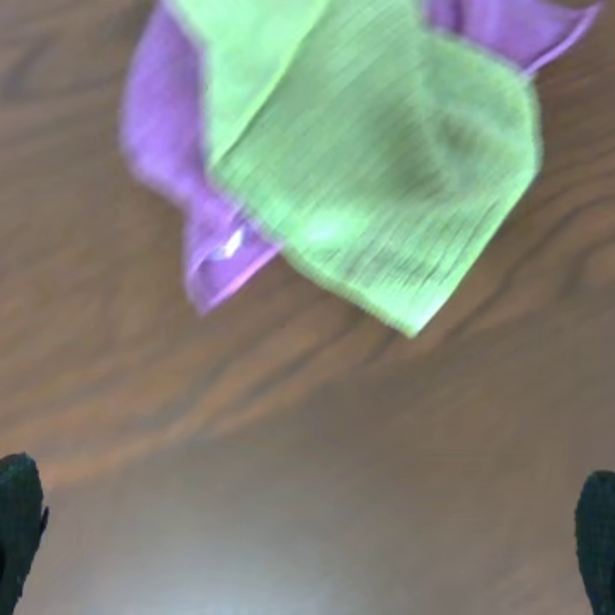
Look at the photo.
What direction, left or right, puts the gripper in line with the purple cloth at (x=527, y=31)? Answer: Right
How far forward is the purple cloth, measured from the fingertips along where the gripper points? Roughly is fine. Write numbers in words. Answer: Twenty-eight centimetres
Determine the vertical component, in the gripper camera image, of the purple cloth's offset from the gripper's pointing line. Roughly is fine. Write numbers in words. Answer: Up by eight centimetres
